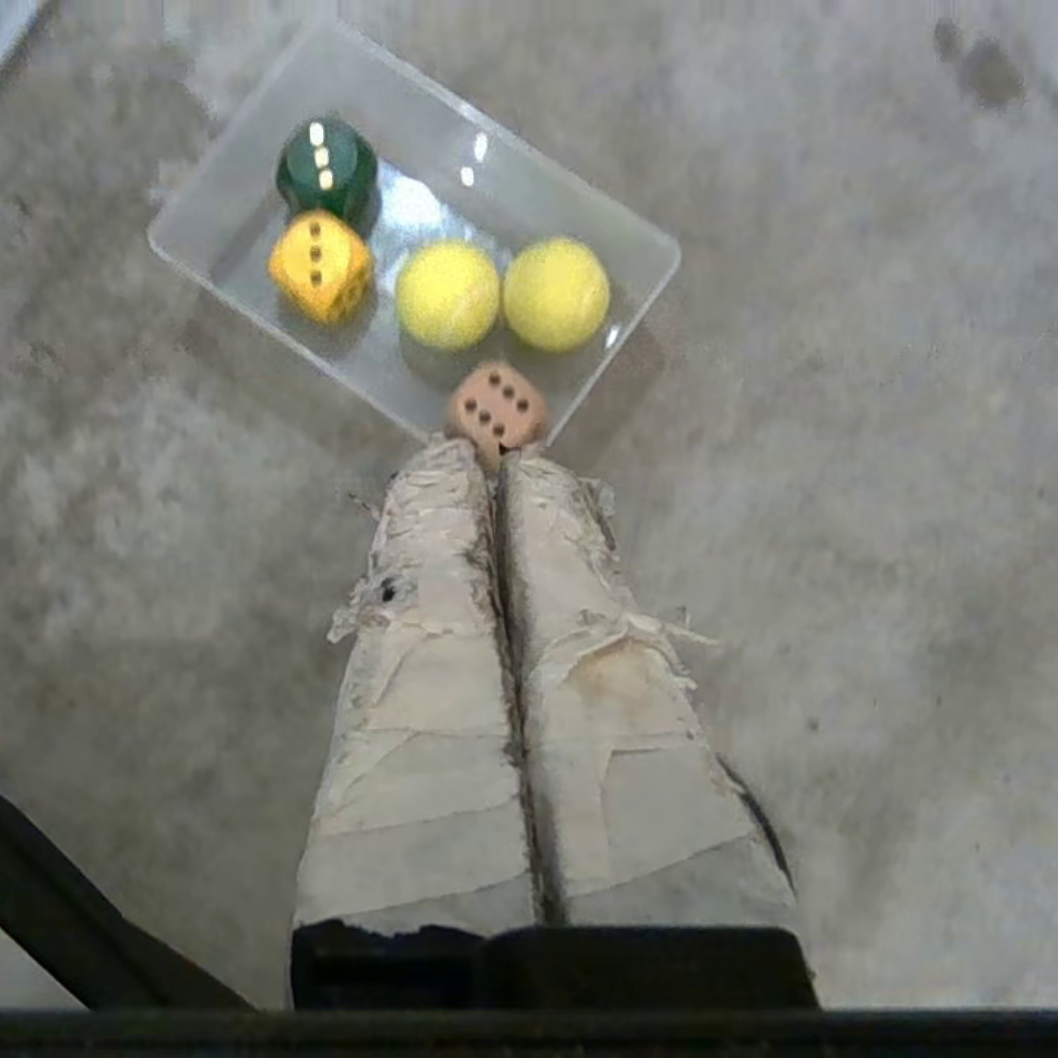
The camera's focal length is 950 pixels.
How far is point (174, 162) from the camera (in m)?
0.638
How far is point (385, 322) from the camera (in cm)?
61.8
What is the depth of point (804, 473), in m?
0.595
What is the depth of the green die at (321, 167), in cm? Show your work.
Actual span ≈ 6.0 cm
Opposite edges: (281, 157), (376, 183)
Apparent span = √((376 - 281)² + (183 - 157)²) = 98 px
Depth = focal length · actual span / apparent span = 950 · 6.0 / 98 = 58.2 cm
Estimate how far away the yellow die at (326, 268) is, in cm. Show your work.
Actual span ≈ 6.0 cm
Opposite edges: (287, 231), (360, 301)
Apparent span = √((360 - 287)² + (301 - 231)²) = 101 px
Depth = focal length · actual span / apparent span = 950 · 6.0 / 101 = 56.4 cm
